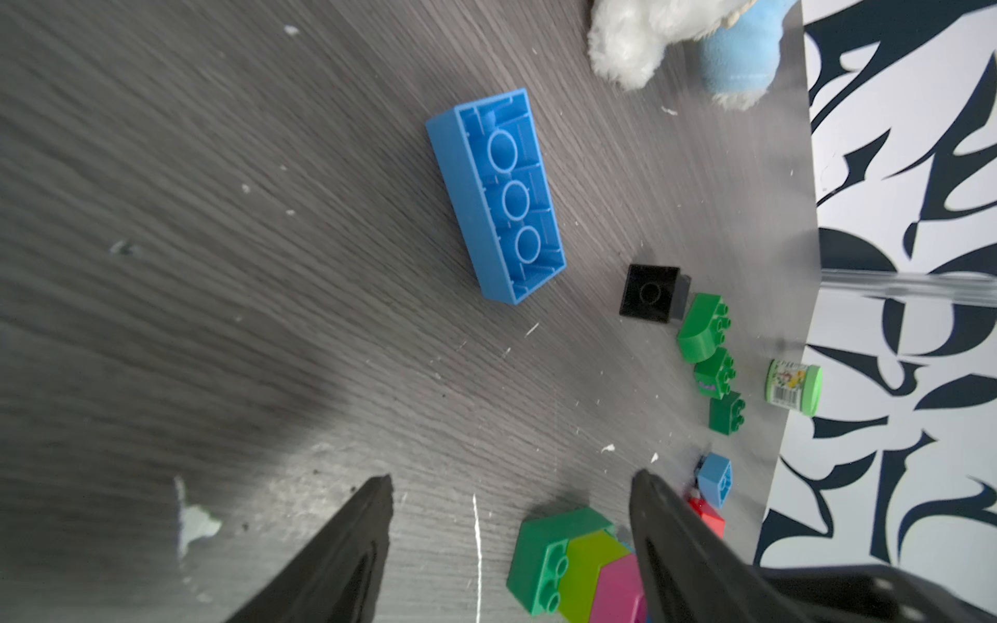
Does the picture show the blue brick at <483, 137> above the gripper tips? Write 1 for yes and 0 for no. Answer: 1
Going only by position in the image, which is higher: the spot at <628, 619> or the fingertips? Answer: the fingertips
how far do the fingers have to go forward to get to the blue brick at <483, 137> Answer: 0.063 m
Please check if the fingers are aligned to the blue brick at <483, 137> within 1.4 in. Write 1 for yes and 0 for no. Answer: 0
